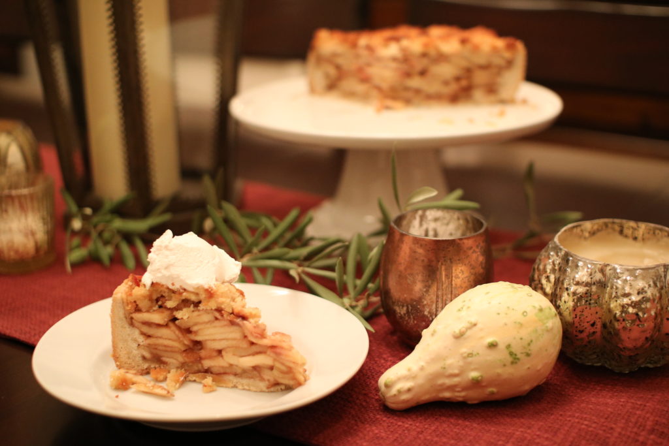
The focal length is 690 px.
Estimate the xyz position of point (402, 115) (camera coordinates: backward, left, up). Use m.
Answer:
(-1.00, -0.10, 0.16)

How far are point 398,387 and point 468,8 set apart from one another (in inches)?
55.0

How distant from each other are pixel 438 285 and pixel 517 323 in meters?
0.10

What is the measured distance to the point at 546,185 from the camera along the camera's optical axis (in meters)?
1.34

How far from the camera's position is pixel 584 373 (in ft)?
2.13

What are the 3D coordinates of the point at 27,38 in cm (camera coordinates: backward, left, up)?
(-207, 93, 56)

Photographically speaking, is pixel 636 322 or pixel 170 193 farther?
pixel 170 193

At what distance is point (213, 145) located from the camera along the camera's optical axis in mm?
1031

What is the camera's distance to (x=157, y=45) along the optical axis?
0.93 metres

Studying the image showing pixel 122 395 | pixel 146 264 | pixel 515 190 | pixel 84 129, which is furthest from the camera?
pixel 515 190

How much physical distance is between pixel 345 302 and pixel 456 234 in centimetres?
14

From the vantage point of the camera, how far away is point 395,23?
2.08m

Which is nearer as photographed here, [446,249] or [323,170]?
[446,249]

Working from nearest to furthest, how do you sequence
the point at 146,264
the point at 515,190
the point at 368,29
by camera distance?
1. the point at 146,264
2. the point at 515,190
3. the point at 368,29

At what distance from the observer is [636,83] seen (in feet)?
5.36

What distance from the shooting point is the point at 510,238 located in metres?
1.01

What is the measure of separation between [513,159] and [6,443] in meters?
1.24

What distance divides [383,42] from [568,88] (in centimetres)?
99

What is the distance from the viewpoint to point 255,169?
4.75 feet

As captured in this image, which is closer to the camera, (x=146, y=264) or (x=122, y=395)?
(x=122, y=395)

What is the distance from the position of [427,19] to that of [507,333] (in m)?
1.41

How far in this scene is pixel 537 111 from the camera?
988mm

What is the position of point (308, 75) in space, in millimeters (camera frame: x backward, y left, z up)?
(-1140, 44, 244)
